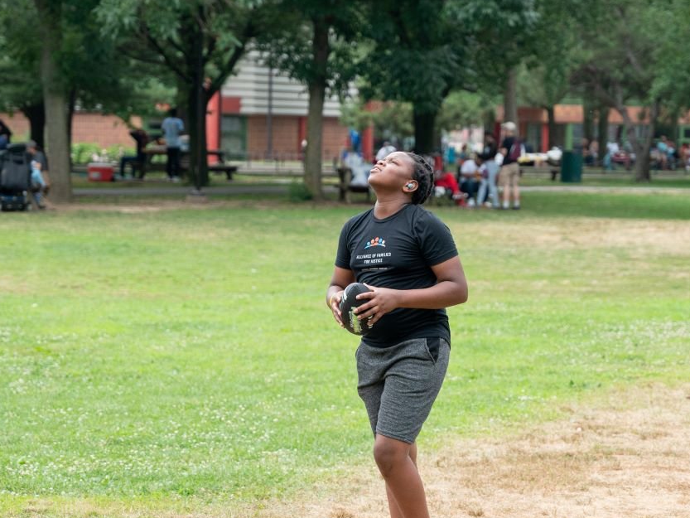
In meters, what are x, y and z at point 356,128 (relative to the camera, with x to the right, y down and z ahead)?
(0.55, -6.20, 76.26)

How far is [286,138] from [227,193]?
121 ft

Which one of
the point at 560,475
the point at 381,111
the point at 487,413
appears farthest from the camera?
the point at 381,111

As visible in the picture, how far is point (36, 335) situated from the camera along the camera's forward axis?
14.6 meters

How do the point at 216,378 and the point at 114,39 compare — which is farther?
the point at 114,39

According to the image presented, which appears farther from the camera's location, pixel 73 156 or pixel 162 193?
pixel 73 156

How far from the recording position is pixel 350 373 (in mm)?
12764

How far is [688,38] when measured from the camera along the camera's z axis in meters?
47.9

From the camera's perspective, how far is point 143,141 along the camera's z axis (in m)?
48.8

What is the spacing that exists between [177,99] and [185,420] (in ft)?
132

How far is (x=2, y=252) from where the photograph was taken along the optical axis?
73.2ft

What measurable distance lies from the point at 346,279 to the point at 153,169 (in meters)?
44.6

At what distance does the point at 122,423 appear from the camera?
10578 mm

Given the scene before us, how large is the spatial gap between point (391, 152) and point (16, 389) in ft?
18.7

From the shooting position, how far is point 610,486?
29.6 ft

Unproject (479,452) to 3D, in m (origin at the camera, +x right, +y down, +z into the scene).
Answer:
(0.83, 1.20, 9.90)

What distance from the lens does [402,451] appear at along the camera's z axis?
657cm

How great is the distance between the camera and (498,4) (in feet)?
106

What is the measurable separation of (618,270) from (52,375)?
37.8ft

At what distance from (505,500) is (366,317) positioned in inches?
103

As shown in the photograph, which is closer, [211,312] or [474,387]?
[474,387]

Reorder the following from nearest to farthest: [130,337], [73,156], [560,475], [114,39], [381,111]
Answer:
1. [560,475]
2. [130,337]
3. [114,39]
4. [73,156]
5. [381,111]

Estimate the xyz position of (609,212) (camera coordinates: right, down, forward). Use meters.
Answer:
(5.88, -1.03, 35.53)
